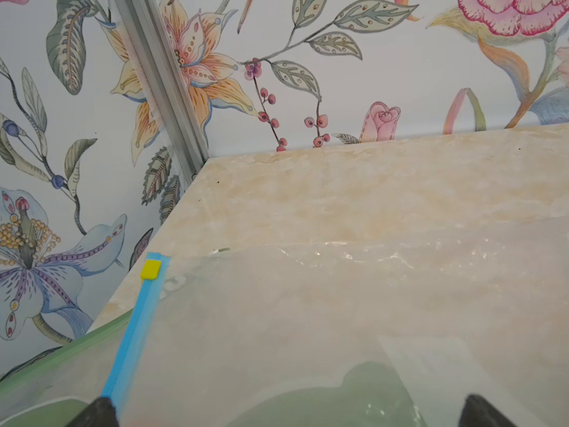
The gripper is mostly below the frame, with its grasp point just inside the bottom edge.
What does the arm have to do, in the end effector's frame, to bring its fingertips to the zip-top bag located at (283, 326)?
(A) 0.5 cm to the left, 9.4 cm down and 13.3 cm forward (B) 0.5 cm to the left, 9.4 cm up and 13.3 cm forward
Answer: (A)
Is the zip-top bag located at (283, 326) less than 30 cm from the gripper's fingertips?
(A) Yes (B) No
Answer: (A)
